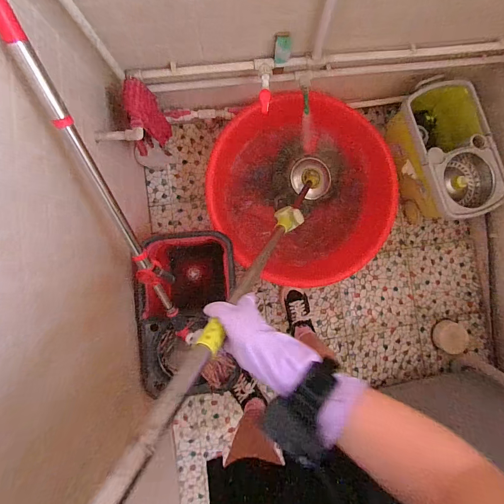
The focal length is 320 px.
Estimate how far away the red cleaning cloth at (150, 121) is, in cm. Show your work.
Edges: (136, 78), (160, 147)
Actual span ≈ 20.5 cm
Span in the image = √((160 - 136)² + (147 - 78)²) = 73 px
Distance from the camera = focal length × actual span / span in the image = 320 × 20.5 / 73 = 89.9 cm
